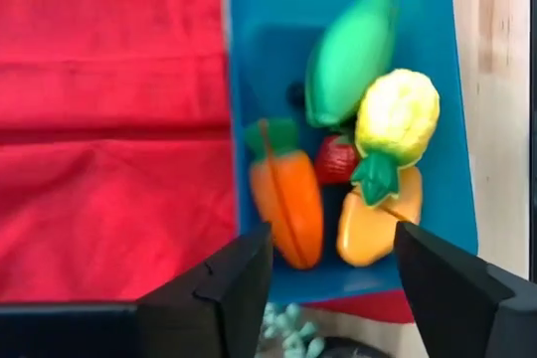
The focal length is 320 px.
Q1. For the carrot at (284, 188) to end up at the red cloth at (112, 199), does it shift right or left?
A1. left

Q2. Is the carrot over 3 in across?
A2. nope

